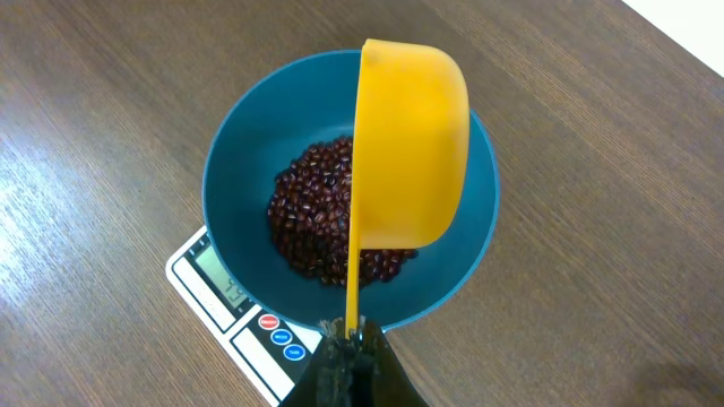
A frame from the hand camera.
<question>In this picture, the bowl seen at (x=232, y=182) is left of the gripper or right?
A: right
B: left</question>
<answer>B</answer>
<question>Please identify which of the beans seen at (x=311, y=221) and the yellow plastic scoop seen at (x=413, y=140) is closest to the gripper fingertips.
A: the yellow plastic scoop
B: the beans</question>
<answer>A</answer>
<question>How far does the hand need to go straight ahead to be even with the bowl seen at (x=232, y=182)?
A: 2 in
B: 6 in
C: 3 in
D: 4 in</question>
<answer>B</answer>
